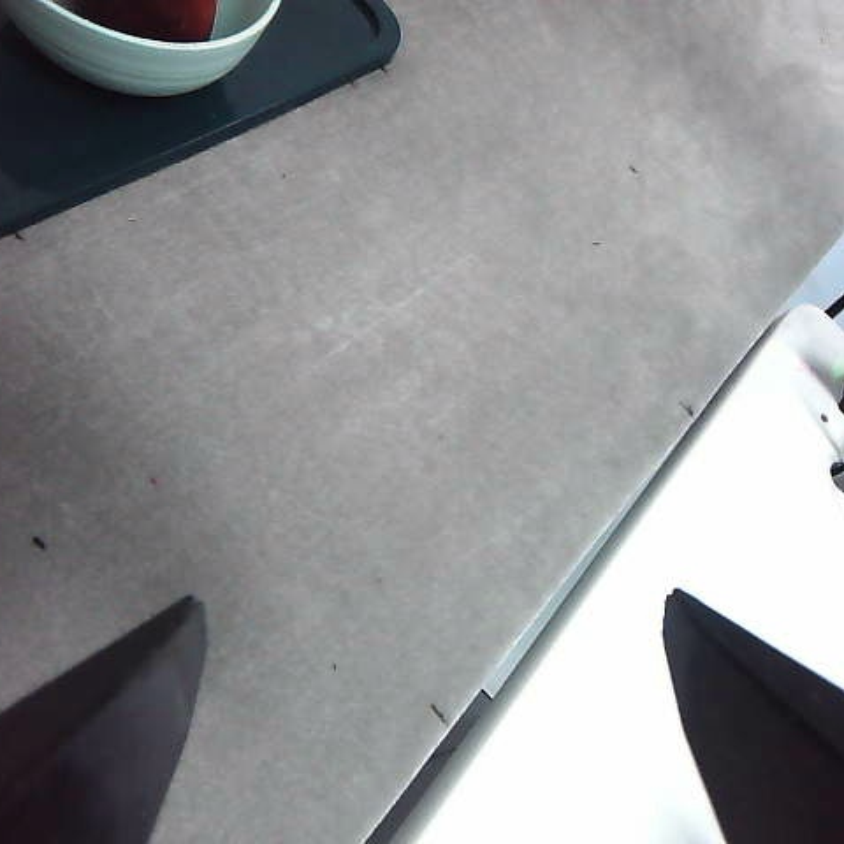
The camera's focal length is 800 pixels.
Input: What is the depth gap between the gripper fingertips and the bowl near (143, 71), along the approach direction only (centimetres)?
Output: 24.1 centimetres in the pointing direction.
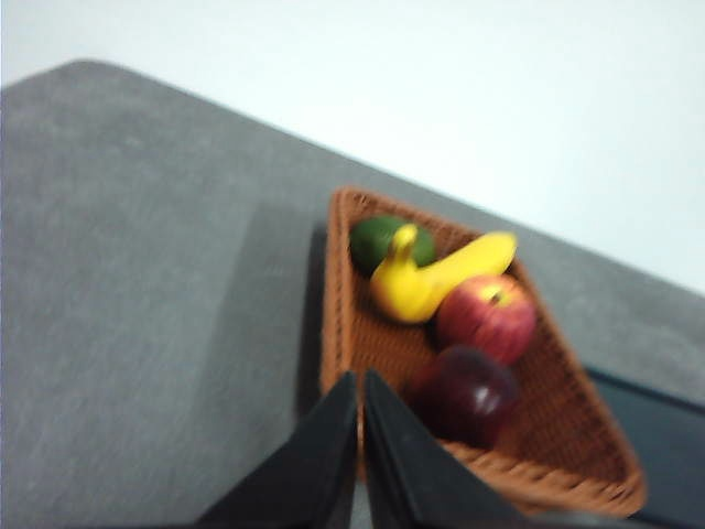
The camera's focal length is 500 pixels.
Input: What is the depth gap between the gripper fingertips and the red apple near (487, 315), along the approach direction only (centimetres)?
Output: 21.4 centimetres in the pointing direction.
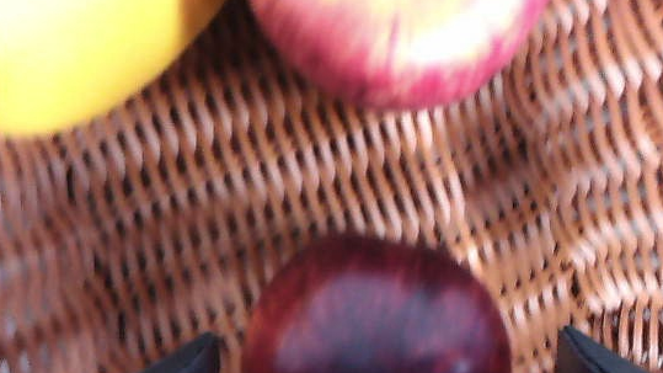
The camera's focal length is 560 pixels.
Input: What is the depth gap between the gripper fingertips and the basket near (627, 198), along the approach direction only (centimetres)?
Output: 3.5 centimetres in the pointing direction.
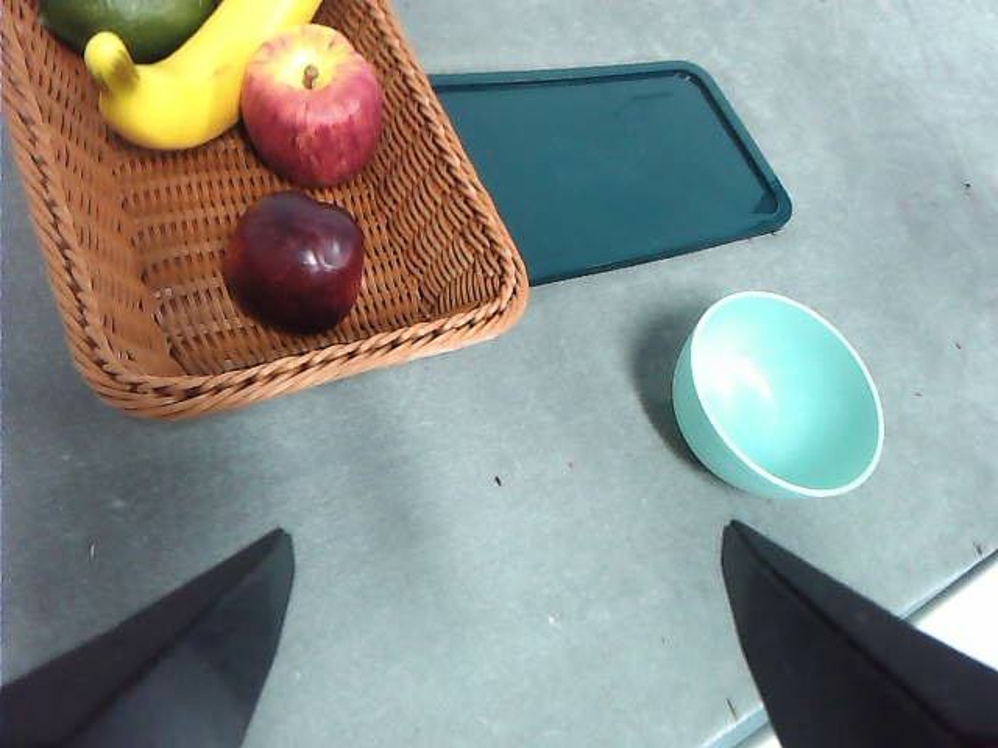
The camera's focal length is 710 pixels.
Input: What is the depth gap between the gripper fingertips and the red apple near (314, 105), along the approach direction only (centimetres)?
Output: 25.7 centimetres in the pointing direction.
